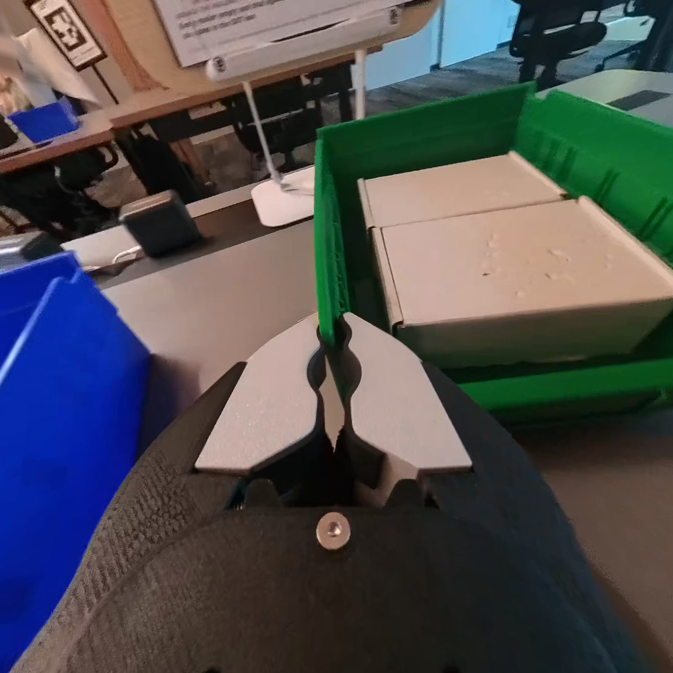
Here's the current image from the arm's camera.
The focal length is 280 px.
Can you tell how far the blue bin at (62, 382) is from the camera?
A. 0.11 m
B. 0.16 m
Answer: B
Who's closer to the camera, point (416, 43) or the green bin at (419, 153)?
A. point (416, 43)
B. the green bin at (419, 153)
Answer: B
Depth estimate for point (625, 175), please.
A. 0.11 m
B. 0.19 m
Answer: B
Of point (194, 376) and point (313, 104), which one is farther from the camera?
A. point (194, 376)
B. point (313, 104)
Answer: B
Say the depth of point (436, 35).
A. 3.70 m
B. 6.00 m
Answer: A
